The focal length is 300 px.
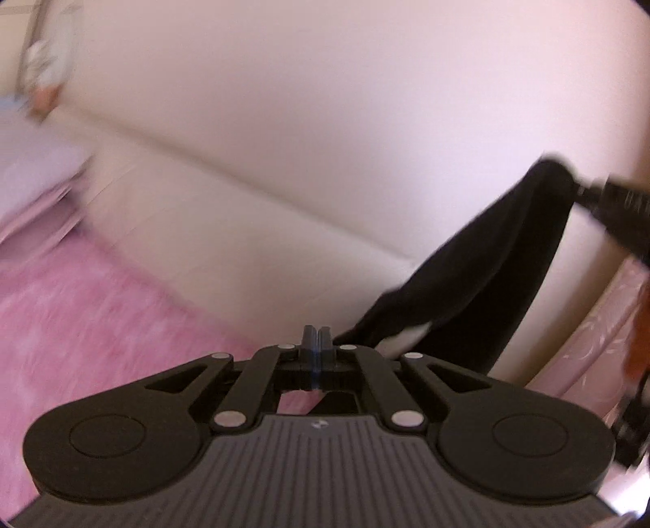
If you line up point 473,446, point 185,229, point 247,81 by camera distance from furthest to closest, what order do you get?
point 185,229 > point 247,81 > point 473,446

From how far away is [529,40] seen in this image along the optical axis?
0.40m

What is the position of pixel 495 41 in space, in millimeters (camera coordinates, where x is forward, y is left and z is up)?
(424, -368, 452)

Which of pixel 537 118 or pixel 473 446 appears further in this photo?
pixel 537 118

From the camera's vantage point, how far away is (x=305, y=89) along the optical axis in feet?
1.83

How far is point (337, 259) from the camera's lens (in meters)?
0.58

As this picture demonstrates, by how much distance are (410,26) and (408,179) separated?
0.34 m

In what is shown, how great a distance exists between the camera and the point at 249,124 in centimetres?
61.5

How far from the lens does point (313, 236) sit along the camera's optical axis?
58.9 centimetres

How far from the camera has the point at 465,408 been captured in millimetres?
60

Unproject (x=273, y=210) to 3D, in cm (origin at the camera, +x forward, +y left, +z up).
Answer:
(61.4, 9.3, 9.9)

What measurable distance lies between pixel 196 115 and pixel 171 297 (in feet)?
1.43

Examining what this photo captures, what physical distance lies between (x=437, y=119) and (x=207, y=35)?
559 mm

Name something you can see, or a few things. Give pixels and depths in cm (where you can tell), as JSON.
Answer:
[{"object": "pink bed", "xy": [101, 308], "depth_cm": 52.8}, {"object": "black garment", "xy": [479, 267]}]

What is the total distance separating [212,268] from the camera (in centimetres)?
63.1

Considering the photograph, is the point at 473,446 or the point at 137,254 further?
the point at 137,254

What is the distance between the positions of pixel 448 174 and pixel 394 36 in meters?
0.32

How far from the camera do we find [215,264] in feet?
2.06
